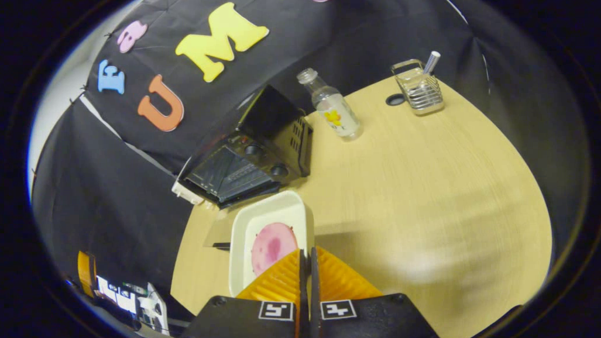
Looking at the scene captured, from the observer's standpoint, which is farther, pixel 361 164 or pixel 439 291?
pixel 361 164

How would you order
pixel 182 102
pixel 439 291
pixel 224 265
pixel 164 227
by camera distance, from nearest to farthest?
1. pixel 439 291
2. pixel 224 265
3. pixel 182 102
4. pixel 164 227

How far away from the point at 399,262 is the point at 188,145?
1105mm

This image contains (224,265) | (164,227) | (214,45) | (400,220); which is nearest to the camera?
(400,220)

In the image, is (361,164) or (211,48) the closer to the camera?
(361,164)

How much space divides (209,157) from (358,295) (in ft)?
1.355

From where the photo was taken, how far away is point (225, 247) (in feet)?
1.225

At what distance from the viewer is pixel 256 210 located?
219mm

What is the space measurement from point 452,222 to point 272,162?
33.0cm

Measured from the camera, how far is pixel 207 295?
39.6 cm

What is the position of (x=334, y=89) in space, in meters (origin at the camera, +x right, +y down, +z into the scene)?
(0.066, -0.178, 0.340)

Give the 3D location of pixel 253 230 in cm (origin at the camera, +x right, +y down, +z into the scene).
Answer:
(-5.9, 8.5, 21.8)

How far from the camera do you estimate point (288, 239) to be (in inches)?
6.42

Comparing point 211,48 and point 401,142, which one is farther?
point 211,48

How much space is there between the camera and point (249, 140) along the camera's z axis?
1.075ft

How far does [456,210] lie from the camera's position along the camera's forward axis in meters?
0.180

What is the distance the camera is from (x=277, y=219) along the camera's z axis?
0.648 ft

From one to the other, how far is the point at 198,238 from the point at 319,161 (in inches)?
23.75

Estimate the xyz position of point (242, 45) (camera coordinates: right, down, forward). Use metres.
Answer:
(-0.210, -0.505, 0.519)

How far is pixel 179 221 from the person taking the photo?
957 mm

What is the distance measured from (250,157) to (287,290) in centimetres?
29.5

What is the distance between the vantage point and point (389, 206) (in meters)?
0.256

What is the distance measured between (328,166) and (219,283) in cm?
45.9
